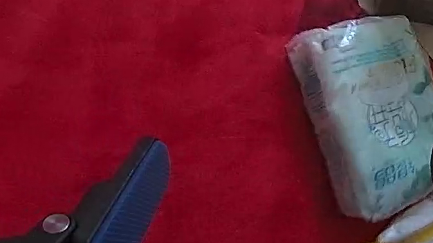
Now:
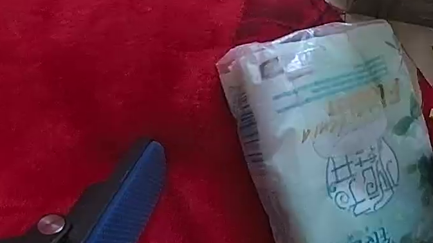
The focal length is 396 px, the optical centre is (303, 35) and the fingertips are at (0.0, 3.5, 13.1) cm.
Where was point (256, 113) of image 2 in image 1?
[319, 73]
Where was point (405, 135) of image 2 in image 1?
[421, 94]
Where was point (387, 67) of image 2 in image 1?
[407, 47]
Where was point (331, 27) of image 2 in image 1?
[366, 19]
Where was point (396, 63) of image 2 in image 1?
[412, 45]
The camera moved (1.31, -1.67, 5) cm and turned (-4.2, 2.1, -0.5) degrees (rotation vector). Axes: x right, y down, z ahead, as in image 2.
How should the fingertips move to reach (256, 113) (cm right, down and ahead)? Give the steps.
In image 1: (319, 73)
Lens distortion: small
Without the rotation = (319, 73) rotated by (4.2, -2.1, 0.5) degrees = (304, 44)
Shift in y = 44 - 113 = -69 px
Pixels from centre = 44 - 35 = 9 px
Depth = (focal length * move down - pixels from centre * move ahead) / shift = (396 * (-1.67) - 9 * 5) / (-69) = (-661.32 - 45) / (-69) = -706.32 / (-69) = 10.2 cm
Right of the camera = (x - centre x) * depth / focal length = (256 - 303) * 10.2 / 396 = -1.2 cm
Down from the camera = (y - centre y) * depth / focal length = (113 - 35) * 10.2 / 396 = 2.0 cm
From the fingertips = (right, down, depth) - fingertips = (-1.2, 2.0, 10.2) - (0.0, 3.5, 13.1) = (-1.2, -1.5, -2.9) cm
Between the fingers? no
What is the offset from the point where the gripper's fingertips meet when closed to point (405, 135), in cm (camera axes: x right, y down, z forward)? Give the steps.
In image 1: (421, 94)
Lens distortion: small
Without the rotation = (421, 94) rotated by (4.2, -2.1, 0.5) degrees = (404, 65)
Shift in y = 65 - 135 = -70 px
Pixels from centre = 65 - 35 = 30 px
Depth = (focal length * move down - pixels from centre * move ahead) / shift = (396 * (-1.67) - 30 * 5) / (-70) = (-661.32 - 150) / (-70) = -811.32 / (-70) = 11.6 cm
Right of the camera ~ 3.1 cm
Down from the camera ~ 3.1 cm
From the fingertips = (right, down, depth) - fingertips = (3.1, 3.1, 11.6) - (0.0, 3.5, 13.1) = (3.1, -0.4, -1.5) cm
Between the fingers? maybe
